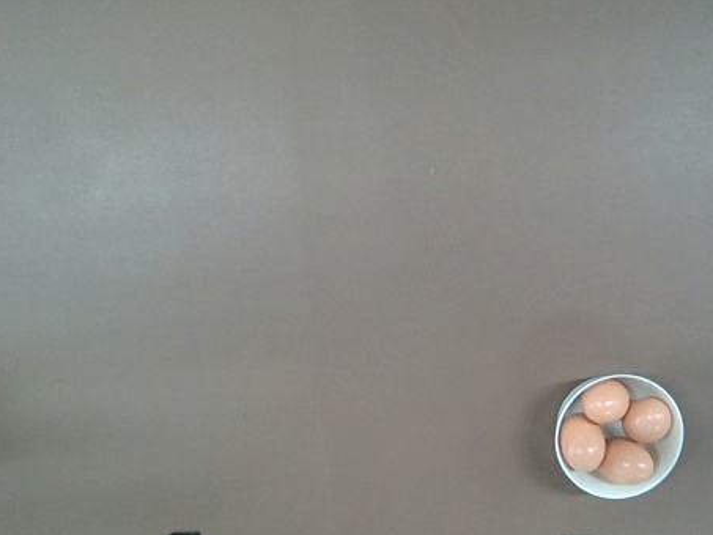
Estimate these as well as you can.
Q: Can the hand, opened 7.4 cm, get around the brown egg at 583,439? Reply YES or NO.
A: YES
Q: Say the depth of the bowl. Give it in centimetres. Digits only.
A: 57.1
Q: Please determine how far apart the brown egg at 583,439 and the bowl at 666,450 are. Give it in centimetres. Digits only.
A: 8.5
